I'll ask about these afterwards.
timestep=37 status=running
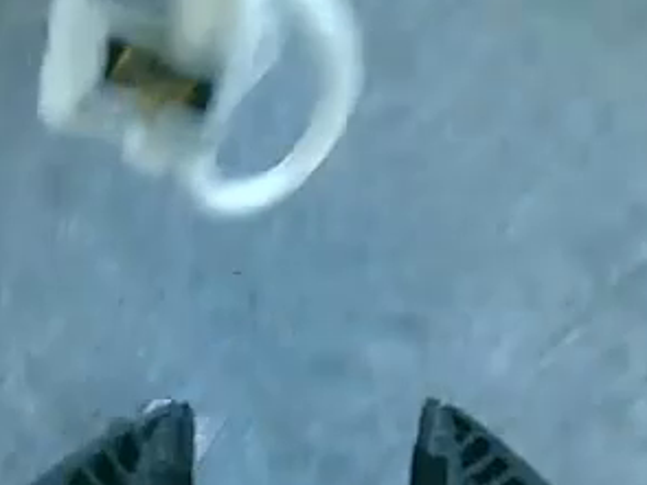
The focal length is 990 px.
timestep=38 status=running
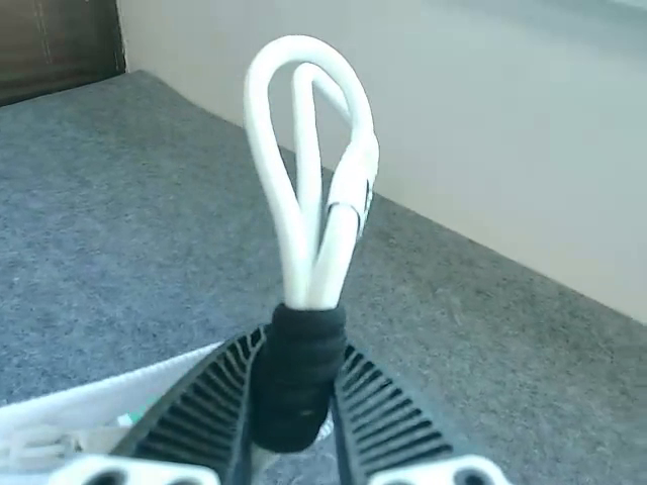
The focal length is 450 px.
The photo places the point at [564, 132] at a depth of 0.446m.
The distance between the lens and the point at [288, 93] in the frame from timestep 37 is 0.285m.
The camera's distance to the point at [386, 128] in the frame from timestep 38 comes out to 0.554m.
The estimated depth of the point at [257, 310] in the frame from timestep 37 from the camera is 0.258m.
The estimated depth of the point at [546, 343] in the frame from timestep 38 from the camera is 0.445m.
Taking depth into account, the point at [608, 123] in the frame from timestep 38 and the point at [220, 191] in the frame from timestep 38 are 0.420m apart.
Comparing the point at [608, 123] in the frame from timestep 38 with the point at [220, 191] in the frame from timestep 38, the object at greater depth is the point at [220, 191] in the frame from timestep 38.
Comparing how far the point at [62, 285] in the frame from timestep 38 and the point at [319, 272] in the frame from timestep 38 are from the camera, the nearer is the point at [319, 272] in the frame from timestep 38.
